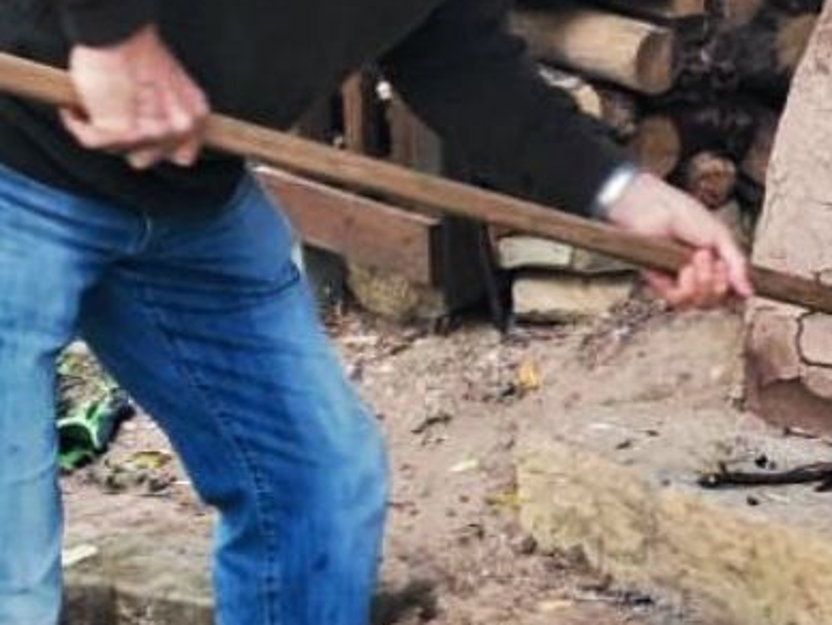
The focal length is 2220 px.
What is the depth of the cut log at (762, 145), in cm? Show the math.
Edges: (769, 110), (750, 185)
Physical span ~ 18.9 cm
Span in pixels = sqrt((769 - 750)**2 + (185 - 110)**2) = 77 px
Distance = focal length * physical span / span in pixels = 2220 * 18.9 / 77 = 544.9 cm
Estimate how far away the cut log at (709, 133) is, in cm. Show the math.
Edges: (641, 129), (776, 129)
Physical span ~ 32.4 cm
Span in pixels = 776 - 641 = 135 px
Distance = focal length * physical span / span in pixels = 2220 * 32.4 / 135 = 532.8 cm
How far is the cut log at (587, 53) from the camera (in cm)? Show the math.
Edges: (516, 26), (678, 68)
Physical span ~ 38.8 cm
Span in pixels = sqrt((678 - 516)**2 + (68 - 26)**2) = 167 px
Distance = focal length * physical span / span in pixels = 2220 * 38.8 / 167 = 515.8 cm
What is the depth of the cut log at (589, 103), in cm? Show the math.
Edges: (542, 67), (634, 135)
Physical span ~ 26.9 cm
Span in pixels = sqrt((634 - 542)**2 + (135 - 67)**2) = 114 px
Distance = focal length * physical span / span in pixels = 2220 * 26.9 / 114 = 523.8 cm
